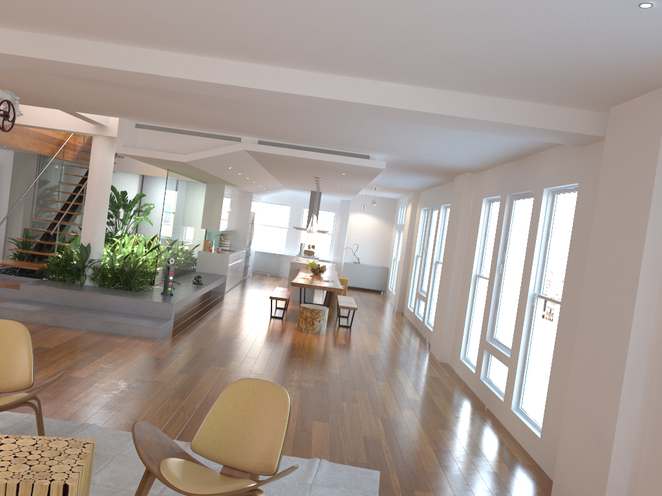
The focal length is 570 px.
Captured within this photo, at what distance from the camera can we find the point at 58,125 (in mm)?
8321

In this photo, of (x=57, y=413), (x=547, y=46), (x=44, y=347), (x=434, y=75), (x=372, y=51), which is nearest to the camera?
(x=547, y=46)

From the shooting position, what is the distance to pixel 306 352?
7641 millimetres

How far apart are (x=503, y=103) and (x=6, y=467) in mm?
3714

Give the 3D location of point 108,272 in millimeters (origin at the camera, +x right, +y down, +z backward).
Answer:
(-3268, 366, -8437)

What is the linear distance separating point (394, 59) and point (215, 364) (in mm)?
4152

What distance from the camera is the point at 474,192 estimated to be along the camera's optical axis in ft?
26.1

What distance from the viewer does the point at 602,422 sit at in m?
3.57

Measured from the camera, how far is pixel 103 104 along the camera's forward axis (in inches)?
250

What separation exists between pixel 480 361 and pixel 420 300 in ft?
15.0

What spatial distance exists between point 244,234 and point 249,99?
10.2m

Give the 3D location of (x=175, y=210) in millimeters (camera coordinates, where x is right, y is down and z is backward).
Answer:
(-2690, -643, -9919)

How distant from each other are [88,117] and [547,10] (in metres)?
6.61

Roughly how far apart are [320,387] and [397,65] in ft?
11.8

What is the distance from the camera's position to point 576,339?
160 inches

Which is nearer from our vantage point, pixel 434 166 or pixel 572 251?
pixel 572 251

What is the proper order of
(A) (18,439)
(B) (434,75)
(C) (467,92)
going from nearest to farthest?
(A) (18,439) → (B) (434,75) → (C) (467,92)

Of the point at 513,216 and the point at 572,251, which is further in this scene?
the point at 513,216

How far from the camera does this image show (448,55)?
132 inches

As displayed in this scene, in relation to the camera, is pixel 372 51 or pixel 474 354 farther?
pixel 474 354

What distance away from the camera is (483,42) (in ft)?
10.0

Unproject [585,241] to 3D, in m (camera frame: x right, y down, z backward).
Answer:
(1.95, -0.05, -4.41)

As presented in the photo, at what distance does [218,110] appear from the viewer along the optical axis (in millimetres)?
5690
